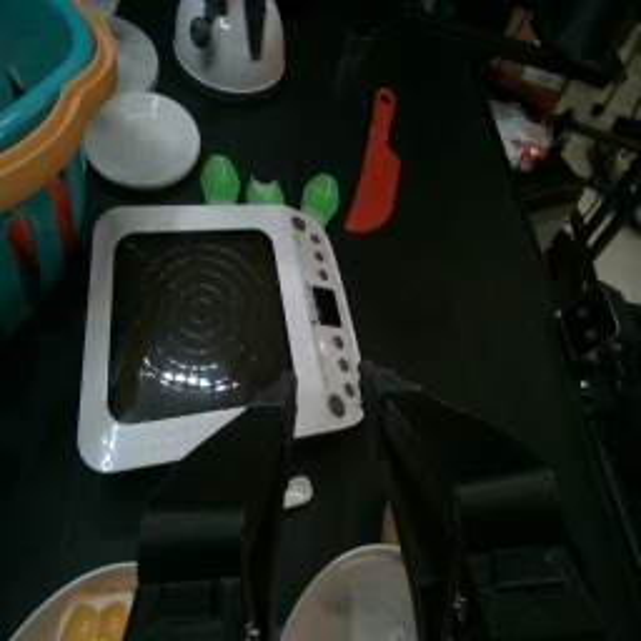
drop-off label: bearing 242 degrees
1. Tell me the distance from the viewpoint to the point at x=321, y=191. (in mm) No need to be exact. Reply in plain English.
Approximately 333 millimeters.
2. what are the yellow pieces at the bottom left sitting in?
a pale, shallow dish
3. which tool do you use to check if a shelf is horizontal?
a spirit level
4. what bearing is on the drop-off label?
The drop-off label says a bearing of 242 degrees.
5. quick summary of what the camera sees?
A dark gripper hangs over a black table with a white-framed cooktop, some dishes, a basket and colorful plastic kitchen items.
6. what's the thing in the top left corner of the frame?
a teal and orange basket
